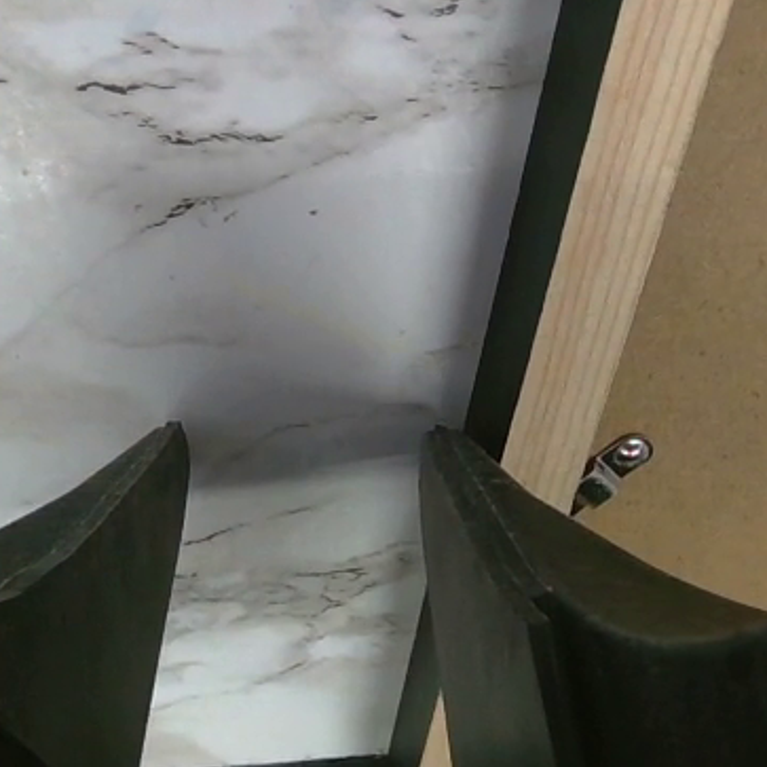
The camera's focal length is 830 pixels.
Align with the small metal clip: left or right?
The answer is right.
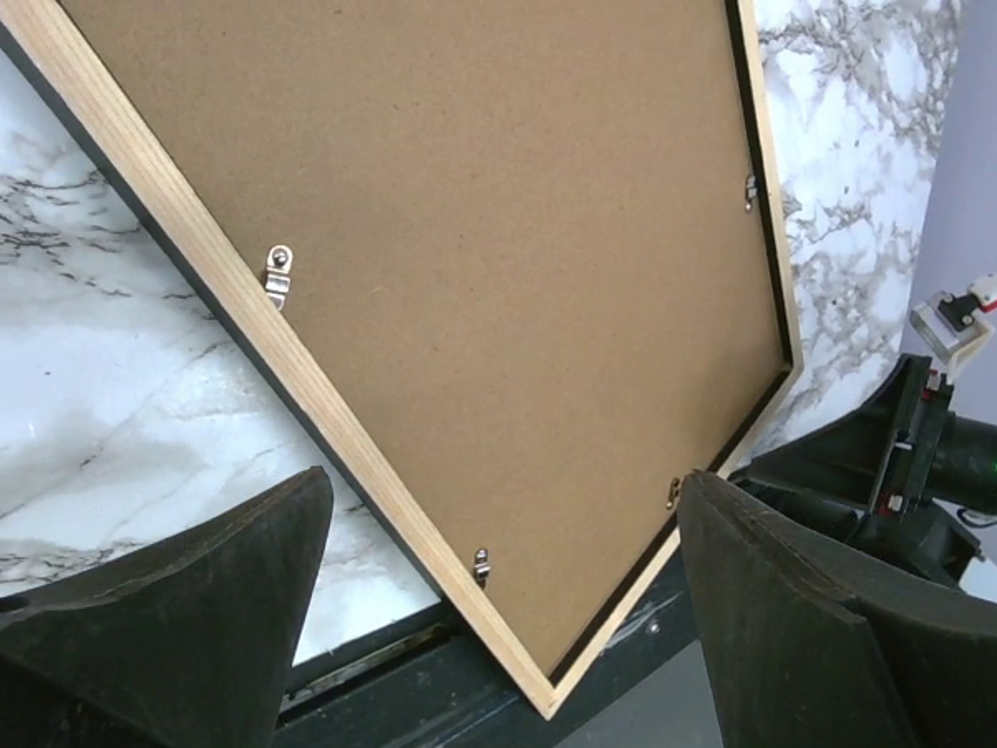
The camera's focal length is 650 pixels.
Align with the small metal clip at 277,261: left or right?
The answer is left.
